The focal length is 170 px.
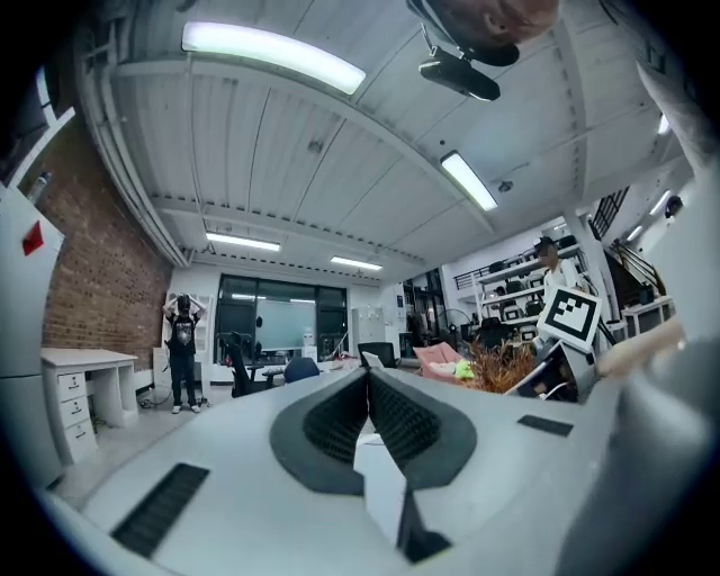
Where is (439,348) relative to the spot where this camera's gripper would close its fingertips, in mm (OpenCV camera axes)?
(1065, 834, 2100)

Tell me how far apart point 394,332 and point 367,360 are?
325.6 cm

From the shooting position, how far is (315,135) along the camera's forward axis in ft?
4.234

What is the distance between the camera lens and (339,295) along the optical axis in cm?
463.9

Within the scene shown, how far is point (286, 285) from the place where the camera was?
4.061 meters

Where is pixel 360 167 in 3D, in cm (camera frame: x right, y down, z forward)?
(-3.4, -135.5, 170.4)

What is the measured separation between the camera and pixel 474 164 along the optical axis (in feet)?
5.170

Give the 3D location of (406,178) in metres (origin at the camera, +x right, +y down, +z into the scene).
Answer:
(0.535, -1.336, 1.870)

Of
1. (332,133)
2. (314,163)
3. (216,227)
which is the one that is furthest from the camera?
(216,227)

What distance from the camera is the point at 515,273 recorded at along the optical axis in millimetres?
2408

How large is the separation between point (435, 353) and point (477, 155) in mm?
2539

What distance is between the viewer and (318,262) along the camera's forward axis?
3.988 meters

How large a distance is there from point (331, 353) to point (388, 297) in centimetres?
238.5

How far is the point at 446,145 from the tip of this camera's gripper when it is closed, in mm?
2191

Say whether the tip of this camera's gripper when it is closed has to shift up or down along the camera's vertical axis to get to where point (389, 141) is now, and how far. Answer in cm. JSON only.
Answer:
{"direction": "up", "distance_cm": 132.3}

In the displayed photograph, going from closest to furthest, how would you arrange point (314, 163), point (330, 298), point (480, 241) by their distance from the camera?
point (314, 163)
point (480, 241)
point (330, 298)

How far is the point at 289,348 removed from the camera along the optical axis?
3780 millimetres

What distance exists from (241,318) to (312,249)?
230.7 centimetres

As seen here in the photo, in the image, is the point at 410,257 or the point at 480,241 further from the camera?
the point at 410,257

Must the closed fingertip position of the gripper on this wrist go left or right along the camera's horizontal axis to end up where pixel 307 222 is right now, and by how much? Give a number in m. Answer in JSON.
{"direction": "left", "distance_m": 0.906}

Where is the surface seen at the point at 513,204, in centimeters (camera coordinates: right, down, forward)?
(251.0, -136.9, 212.7)

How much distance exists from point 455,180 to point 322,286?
12.373 ft

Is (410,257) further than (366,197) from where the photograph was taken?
Yes

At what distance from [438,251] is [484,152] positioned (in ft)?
8.292

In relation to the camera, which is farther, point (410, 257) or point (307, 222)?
point (410, 257)

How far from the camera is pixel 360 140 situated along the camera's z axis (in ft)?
4.544

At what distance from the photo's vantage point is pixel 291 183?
182.0cm
